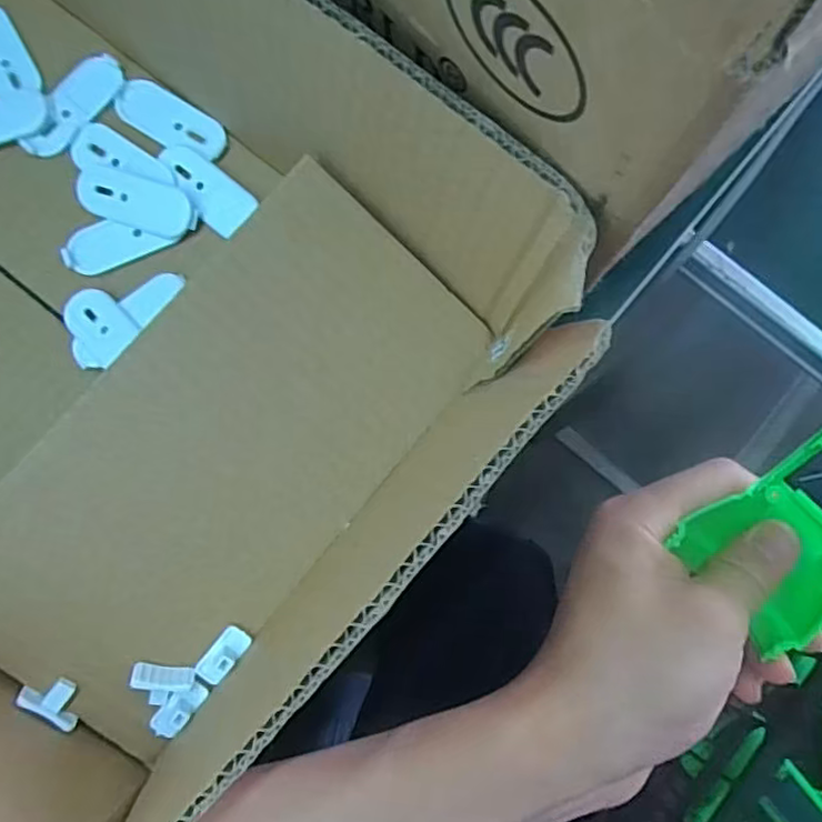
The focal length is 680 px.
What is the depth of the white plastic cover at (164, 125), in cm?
27.3
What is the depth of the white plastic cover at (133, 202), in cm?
26.5
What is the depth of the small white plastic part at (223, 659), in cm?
23.2
